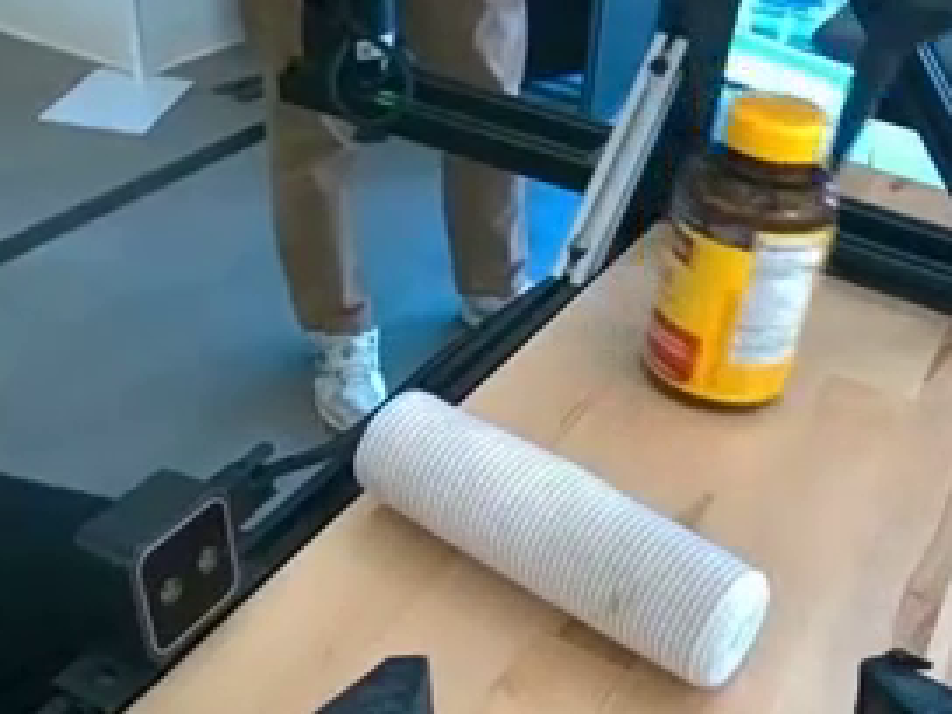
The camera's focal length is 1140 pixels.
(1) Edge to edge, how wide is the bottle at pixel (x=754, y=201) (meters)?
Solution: Width-wise, the bottle at pixel (x=754, y=201) comes in at 0.068m.
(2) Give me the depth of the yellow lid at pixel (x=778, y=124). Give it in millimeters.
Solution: The estimated depth of the yellow lid at pixel (x=778, y=124) from the camera is 474mm.
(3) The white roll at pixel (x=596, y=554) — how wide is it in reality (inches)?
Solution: Edge to edge, the white roll at pixel (x=596, y=554) spans 1.8in.
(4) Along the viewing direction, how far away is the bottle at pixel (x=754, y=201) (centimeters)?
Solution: In camera coordinates, the bottle at pixel (x=754, y=201) has a depth of 47.9cm.
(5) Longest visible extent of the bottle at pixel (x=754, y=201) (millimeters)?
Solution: A ruler laid along the bottle at pixel (x=754, y=201) would read about 137mm.
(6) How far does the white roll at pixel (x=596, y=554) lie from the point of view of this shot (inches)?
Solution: The distance from the camera to the white roll at pixel (x=596, y=554) is 15.6in.
